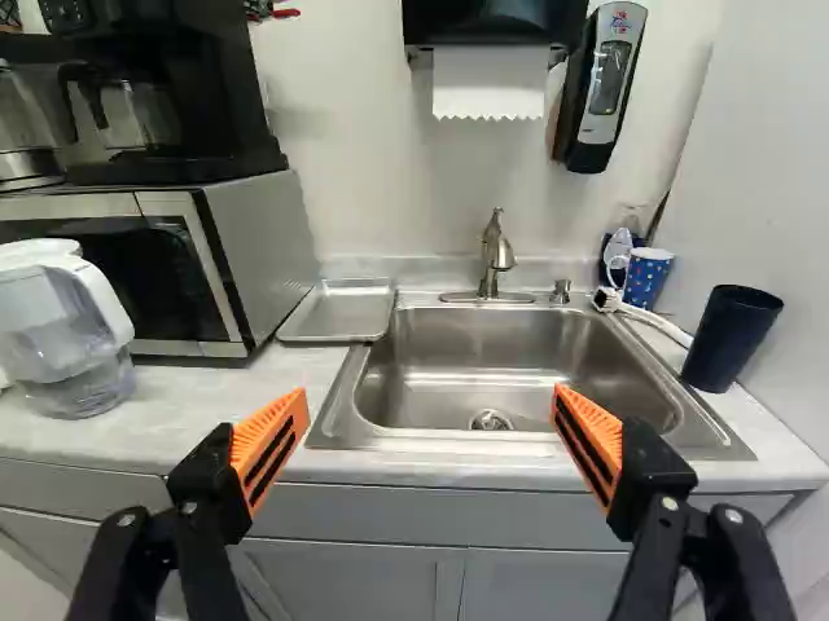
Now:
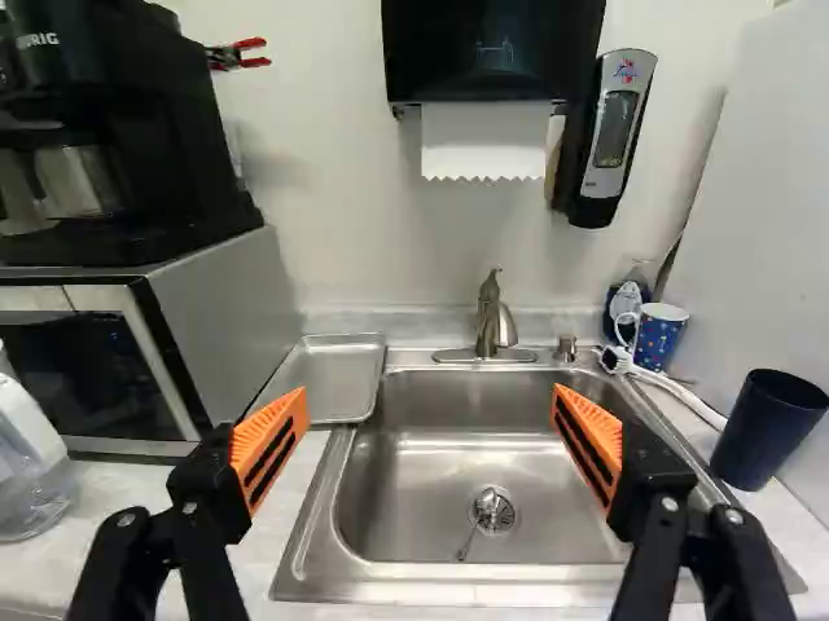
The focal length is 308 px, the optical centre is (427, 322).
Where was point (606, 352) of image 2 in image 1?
[598, 293]
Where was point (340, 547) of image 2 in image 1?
[361, 419]
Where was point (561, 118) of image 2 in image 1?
[560, 70]
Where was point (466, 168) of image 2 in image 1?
[473, 109]
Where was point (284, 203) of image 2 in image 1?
[306, 150]
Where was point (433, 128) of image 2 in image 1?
[444, 71]
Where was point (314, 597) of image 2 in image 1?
[341, 446]
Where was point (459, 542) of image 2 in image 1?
hidden
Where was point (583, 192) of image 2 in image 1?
[580, 138]
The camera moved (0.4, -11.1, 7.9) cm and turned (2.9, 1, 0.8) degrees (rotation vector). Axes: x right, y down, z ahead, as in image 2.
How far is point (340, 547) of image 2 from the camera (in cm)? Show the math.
Same point in image 1: (361, 419)
Lens distortion: small
With the camera's turn undone = (361, 419) rotated by (-2.9, -1, -0.8) degrees = (356, 438)
Parallax in y = 438 - 547 = -109 px
Pixels from centre = 438 - 322 = 116 px
Depth = (focal length * move down - pixels from centre * move ahead) / parallax = (308 * (-11.1) - 116 * 7.9) / (-109) = (-3418.8 - 916.4) / (-109) = -4335.2 / (-109) = 39.8 cm
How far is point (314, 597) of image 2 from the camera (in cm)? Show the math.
Same point in image 1: (341, 446)
Lens distortion: small
With the camera's turn undone = (341, 446) rotated by (-2.9, -1, -0.8) degrees = (335, 466)
Parallax in y = 466 - 597 = -131 px
Pixels from centre = 466 - 322 = 144 px
Depth = (focal length * move down - pixels from centre * move ahead) / parallax = (308 * (-11.1) - 144 * 7.9) / (-131) = (-3418.8 - 1137.6) / (-131) = -4556.4 / (-131) = 34.8 cm
